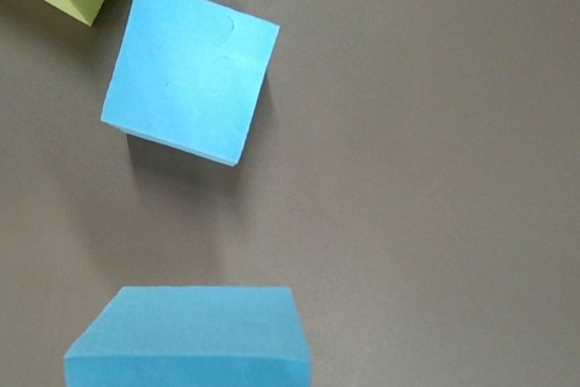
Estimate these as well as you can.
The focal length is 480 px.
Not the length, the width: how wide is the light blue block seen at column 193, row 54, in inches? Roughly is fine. Around 2in across.
